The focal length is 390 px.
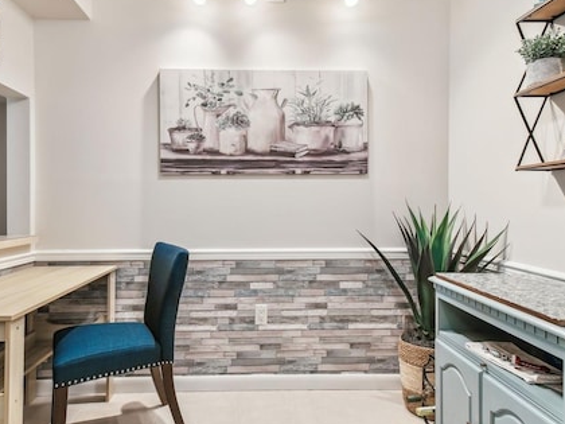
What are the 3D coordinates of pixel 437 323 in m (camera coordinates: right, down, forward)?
(0.67, 0.48, 1.76)

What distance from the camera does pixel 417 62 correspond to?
2.56 m

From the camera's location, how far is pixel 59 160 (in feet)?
7.77

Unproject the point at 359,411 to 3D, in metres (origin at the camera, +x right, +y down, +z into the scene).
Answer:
(0.43, 1.13, 2.29)

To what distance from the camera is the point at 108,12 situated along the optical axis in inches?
92.7

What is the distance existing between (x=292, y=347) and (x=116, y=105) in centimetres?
189

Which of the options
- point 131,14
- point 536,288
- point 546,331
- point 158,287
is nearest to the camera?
point 546,331

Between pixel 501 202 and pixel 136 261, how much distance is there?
6.92ft

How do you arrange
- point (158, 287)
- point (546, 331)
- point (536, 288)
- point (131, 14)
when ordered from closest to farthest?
1. point (546, 331)
2. point (536, 288)
3. point (158, 287)
4. point (131, 14)

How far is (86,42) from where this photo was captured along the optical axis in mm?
2357

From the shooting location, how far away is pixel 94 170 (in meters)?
2.39

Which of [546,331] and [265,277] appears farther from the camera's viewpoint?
[265,277]

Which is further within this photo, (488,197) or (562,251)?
(488,197)

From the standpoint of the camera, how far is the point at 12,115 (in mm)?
2300

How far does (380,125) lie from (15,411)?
2341 mm

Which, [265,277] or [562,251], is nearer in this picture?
[562,251]

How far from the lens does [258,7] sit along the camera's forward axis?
2.45 m

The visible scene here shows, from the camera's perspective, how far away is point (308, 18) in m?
2.48

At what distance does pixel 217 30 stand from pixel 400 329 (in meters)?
2.22

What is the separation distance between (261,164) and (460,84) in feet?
4.34

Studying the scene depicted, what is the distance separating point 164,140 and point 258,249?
2.95 ft

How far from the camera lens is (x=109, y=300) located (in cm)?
229

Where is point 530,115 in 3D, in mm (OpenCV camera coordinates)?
(1157, -457, 1888)
